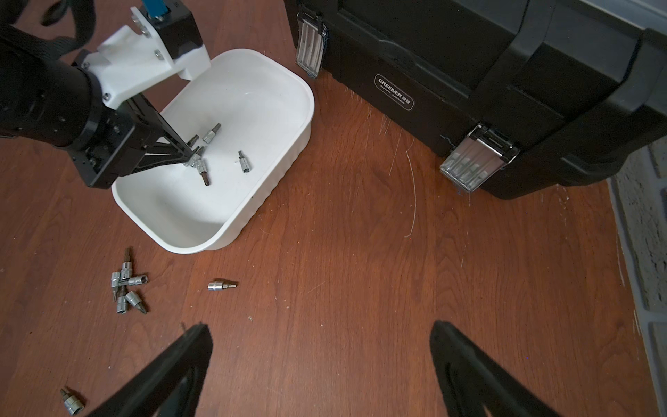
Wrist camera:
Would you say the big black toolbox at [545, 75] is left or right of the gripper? Right.
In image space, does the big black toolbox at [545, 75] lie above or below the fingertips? Above.
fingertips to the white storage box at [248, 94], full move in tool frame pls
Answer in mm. Left 121 mm; up 69 mm; forward 337 mm.
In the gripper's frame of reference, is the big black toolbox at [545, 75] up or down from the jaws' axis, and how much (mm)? Up 91 mm.
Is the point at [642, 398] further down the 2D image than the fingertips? Yes.
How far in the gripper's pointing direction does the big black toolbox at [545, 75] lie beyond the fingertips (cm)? 13.4 cm.
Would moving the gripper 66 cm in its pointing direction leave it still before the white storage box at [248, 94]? No.
